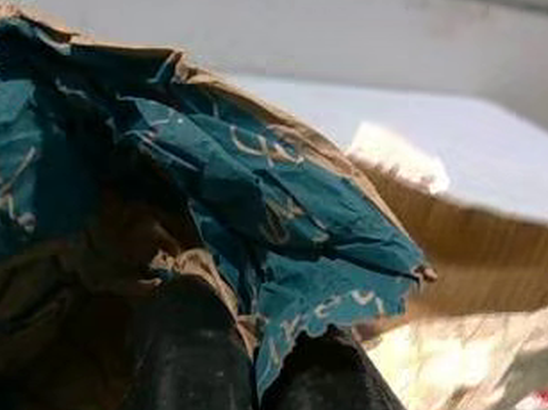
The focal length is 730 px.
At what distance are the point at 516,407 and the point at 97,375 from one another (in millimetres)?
120

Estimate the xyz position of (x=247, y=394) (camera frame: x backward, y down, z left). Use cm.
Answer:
(-7.1, 1.9, 0.3)

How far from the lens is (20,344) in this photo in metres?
0.121

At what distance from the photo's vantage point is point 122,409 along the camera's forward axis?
0.226 ft

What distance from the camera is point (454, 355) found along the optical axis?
0.670 ft

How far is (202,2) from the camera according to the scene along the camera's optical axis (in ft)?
2.774

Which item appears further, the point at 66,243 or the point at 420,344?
the point at 420,344

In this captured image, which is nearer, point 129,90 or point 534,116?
point 129,90

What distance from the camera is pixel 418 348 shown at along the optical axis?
0.218 m

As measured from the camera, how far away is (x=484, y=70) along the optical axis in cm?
94.8

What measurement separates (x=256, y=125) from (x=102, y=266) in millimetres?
38

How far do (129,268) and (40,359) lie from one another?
26mm

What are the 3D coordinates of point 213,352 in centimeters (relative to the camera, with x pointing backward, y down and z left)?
(-7.6, 1.6, 0.7)

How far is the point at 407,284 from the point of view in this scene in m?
0.080

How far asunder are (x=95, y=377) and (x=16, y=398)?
15mm

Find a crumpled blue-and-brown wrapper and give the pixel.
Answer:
(93,221)

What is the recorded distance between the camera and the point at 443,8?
911 mm

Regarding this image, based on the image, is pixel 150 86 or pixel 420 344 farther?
pixel 420 344
